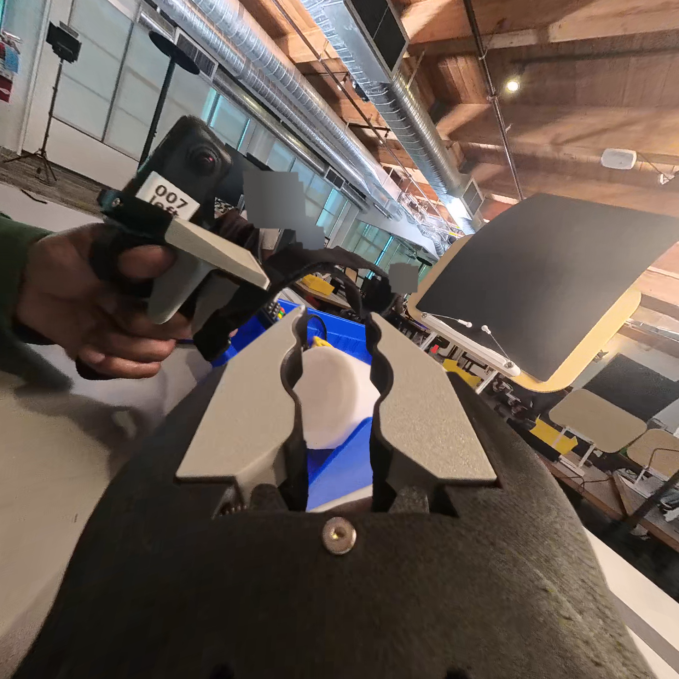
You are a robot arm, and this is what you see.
Prompt: What's the z-distance of point (582, 84) from the camera? No need to be exact.
Response: About 2.6 metres.

Prompt: Is point (591, 529) farther from the camera than point (75, 8), or is it the other way around?
Response: I'd go with point (75, 8).

Prompt: How far away from the viewer does point (588, 294) sit? No need to be exact.
Response: Roughly 0.5 metres.

